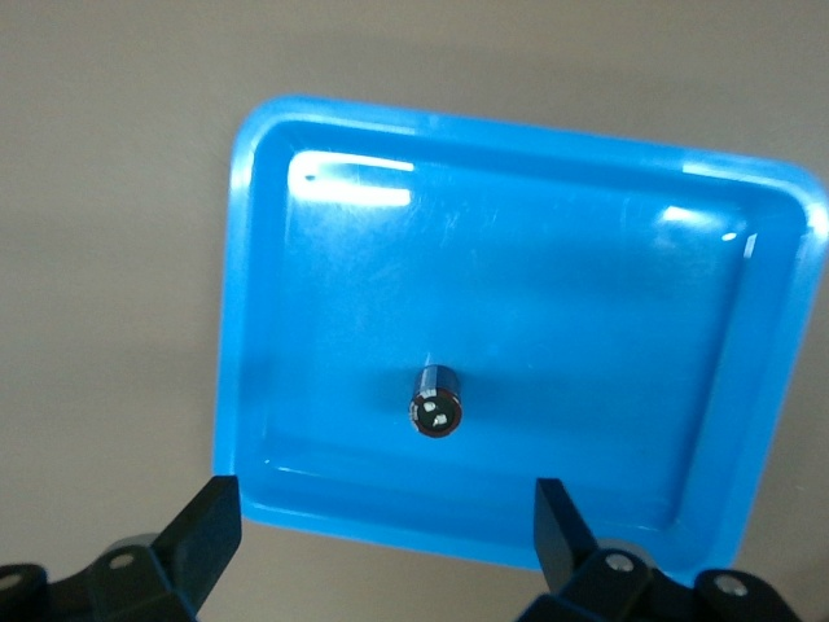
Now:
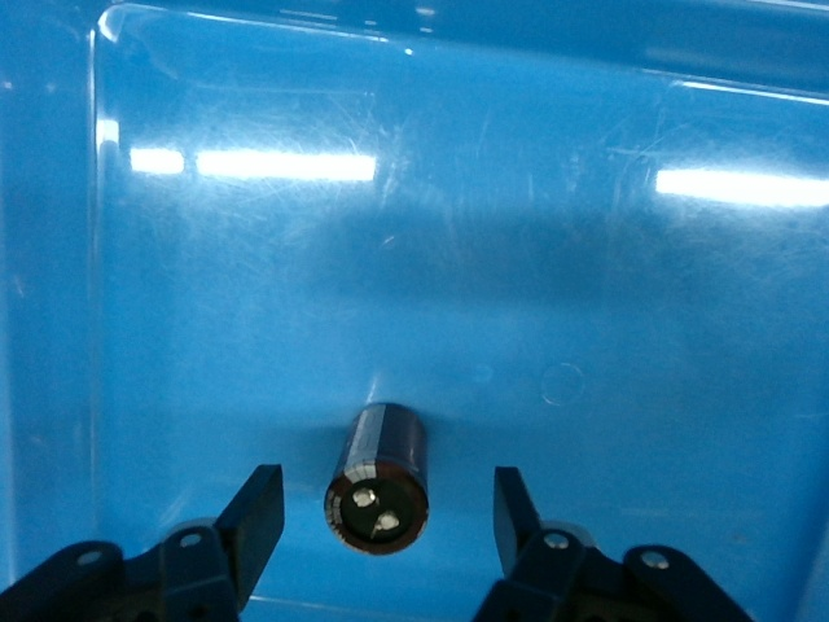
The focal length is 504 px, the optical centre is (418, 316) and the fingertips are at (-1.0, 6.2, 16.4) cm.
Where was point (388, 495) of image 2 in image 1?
[442, 406]
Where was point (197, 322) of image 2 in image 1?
[333, 317]
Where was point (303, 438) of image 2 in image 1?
[389, 384]
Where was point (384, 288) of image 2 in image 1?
[438, 299]
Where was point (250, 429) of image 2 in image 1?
[359, 378]
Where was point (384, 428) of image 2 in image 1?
[438, 375]
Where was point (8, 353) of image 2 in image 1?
[242, 316]
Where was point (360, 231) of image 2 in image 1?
[426, 266]
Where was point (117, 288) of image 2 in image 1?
[290, 297]
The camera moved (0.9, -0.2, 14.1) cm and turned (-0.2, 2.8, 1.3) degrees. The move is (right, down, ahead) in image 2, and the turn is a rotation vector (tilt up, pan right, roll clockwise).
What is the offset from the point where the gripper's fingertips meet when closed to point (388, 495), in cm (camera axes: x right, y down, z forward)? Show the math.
In image 1: (442, 406)
Lens distortion: small
Without the rotation = (442, 406) rotated by (0.2, -2.8, -1.3) degrees = (419, 404)
Parallax in y = 404 - 495 = -91 px
Pixels from centre = 404 - 316 = 88 px
Depth = (focal length * move down - pixels from centre * move ahead) / parallax = (504 * (-0.2) - 88 * 14.1) / (-91) = (-100.8 - 1240.8) / (-91) = -1341.6 / (-91) = 14.7 cm
Right of the camera = (x - centre x) * depth / focal length = (388 - 418) * 14.7 / 504 = -0.9 cm
Down from the camera = (y - centre y) * depth / focal length = (495 - 316) * 14.7 / 504 = 5.2 cm
From the fingertips = (right, down, depth) - fingertips = (-0.9, 5.2, 14.7) - (-1.0, 6.2, 16.4) = (0.1, -1.0, -1.7) cm
Would the fingertips close on that exact spot? maybe
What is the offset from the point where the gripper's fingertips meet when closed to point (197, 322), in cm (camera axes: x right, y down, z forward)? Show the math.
In image 1: (333, 317)
Lens distortion: small
Without the rotation = (333, 317) rotated by (0.2, -2.8, -1.3) degrees = (307, 317)
Parallax in x = 307 - 197 = 110 px
Pixels from centre = 307 - 418 = -111 px
Depth = (focal length * move right - pixels from centre * move ahead) / parallax = (504 * 0.9 - (-111) * 14.1) / 110 = (453.6 - (-1565.1)) / 110 = 2018.7 / 110 = 18.4 cm
Right of the camera = (x - centre x) * depth / focal length = (197 - 418) * 18.4 / 504 = -8.1 cm
Down from the camera = (y - centre y) * depth / focal length = (322 - 316) * 18.4 / 504 = 0.2 cm
From the fingertips = (right, down, depth) - fingertips = (-8.1, 0.2, 18.4) - (-1.0, 6.2, 16.4) = (-7.1, -6.0, 2.0) cm
Would the fingertips close on that exact spot? no
